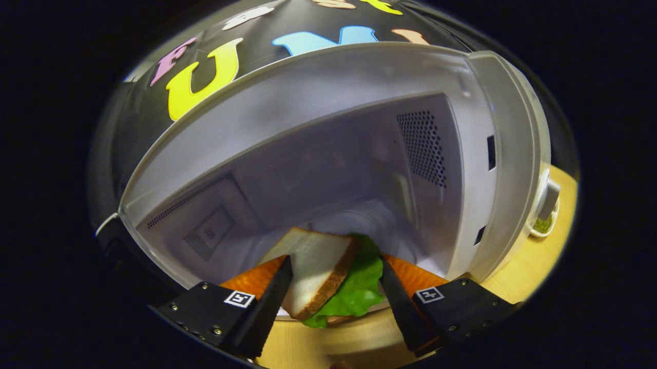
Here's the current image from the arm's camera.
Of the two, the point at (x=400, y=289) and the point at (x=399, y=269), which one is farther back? the point at (x=399, y=269)
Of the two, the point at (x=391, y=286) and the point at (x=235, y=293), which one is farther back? the point at (x=391, y=286)
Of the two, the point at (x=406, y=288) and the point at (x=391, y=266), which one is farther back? the point at (x=391, y=266)
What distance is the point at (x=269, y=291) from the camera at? around 7.9cm
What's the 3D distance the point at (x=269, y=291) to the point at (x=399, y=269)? around 9.5cm
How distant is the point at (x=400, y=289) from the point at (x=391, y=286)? around 1.6cm
